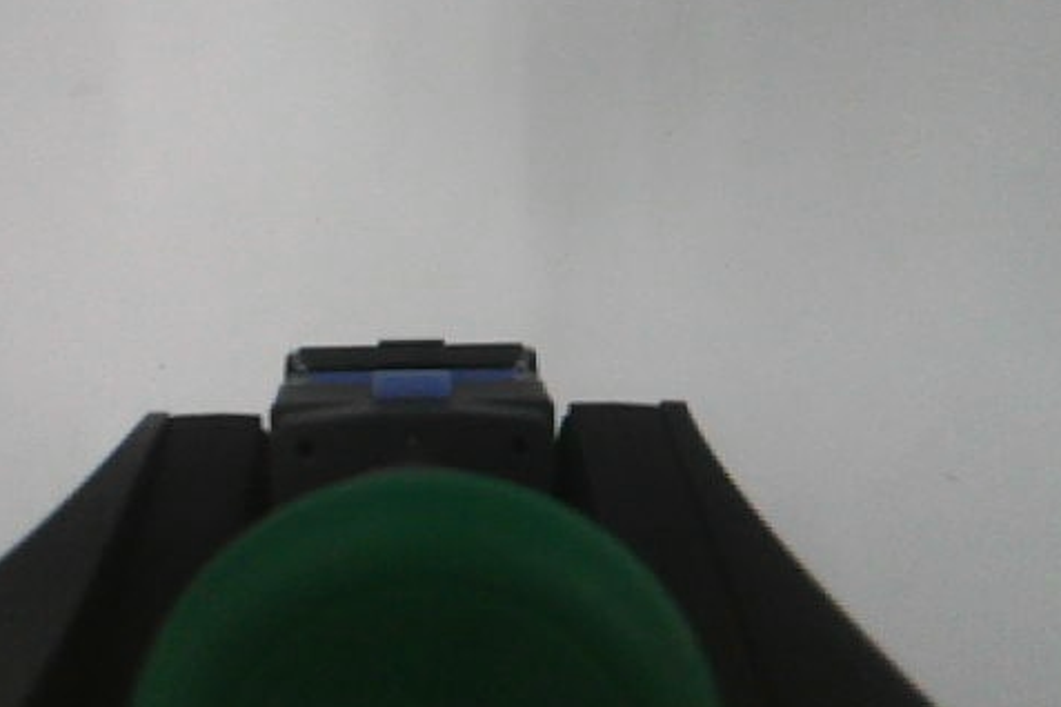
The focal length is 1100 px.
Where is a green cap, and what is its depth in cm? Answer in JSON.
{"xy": [419, 625], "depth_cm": 7.3}
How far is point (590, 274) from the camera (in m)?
0.238
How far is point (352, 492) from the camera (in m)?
0.078
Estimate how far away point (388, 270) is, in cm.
23.9
